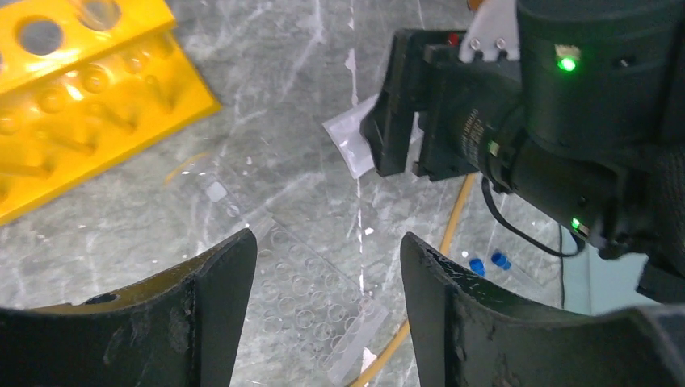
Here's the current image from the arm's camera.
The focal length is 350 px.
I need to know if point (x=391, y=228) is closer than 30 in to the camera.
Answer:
yes
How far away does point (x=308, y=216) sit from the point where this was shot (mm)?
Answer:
The depth is 319 mm.
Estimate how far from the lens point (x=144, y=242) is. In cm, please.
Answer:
Maybe 27.9 cm.
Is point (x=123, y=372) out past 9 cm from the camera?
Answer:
no
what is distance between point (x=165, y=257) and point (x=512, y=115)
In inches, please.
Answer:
Around 10.7 in.
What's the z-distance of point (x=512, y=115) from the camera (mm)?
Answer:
Maybe 184 mm.
